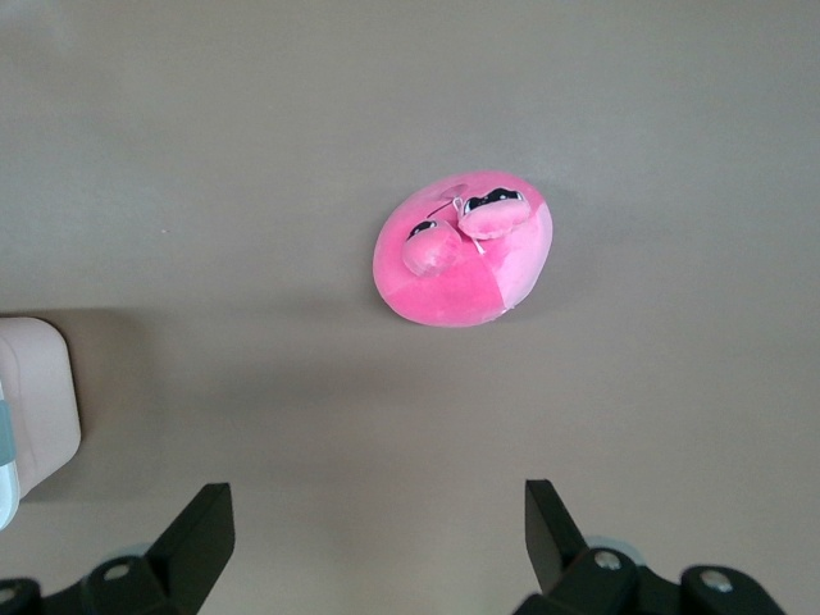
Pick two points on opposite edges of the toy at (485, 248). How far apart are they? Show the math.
Real size ≈ 16.6 cm
Opposite edges: (376, 248), (549, 248)
Size in the image = 549 − 376 = 173 px
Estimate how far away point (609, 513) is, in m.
0.619
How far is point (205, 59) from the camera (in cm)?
55.9
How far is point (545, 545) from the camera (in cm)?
12.7
